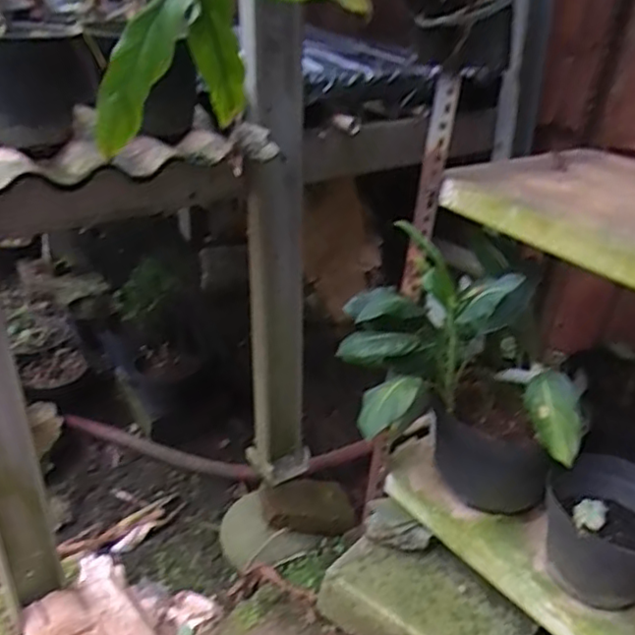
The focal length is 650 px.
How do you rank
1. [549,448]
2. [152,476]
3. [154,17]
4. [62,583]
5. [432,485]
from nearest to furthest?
[154,17] < [549,448] < [62,583] < [432,485] < [152,476]

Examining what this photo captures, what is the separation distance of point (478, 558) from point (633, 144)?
2.311 feet

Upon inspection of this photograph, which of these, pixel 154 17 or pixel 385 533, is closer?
pixel 154 17

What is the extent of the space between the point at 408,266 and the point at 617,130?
473 mm

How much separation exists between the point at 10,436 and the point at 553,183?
0.763 metres

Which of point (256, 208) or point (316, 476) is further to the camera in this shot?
point (316, 476)

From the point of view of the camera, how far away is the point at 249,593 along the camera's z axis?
3.346 ft

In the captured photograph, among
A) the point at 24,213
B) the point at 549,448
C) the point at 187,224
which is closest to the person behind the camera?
the point at 24,213

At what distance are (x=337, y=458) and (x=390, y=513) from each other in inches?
10.23

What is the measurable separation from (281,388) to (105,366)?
1.695 ft

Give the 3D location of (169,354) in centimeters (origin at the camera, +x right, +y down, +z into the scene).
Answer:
(-30.8, 7.7, 135.9)

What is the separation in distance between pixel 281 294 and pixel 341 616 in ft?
1.565

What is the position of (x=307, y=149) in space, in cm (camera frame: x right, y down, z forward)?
(-1.5, -24.0, 93.6)

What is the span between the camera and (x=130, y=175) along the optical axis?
0.680m

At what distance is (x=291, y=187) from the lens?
961 millimetres

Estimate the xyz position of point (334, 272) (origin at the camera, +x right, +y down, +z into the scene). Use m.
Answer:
(0.038, -0.098, 1.432)

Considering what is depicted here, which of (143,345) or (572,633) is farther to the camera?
(143,345)

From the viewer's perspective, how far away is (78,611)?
2.935ft

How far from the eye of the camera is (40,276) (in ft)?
5.857

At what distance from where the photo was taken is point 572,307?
133.6cm

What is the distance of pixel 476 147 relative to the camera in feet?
3.971

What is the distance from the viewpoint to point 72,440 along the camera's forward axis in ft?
4.192

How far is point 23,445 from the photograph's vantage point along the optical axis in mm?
835
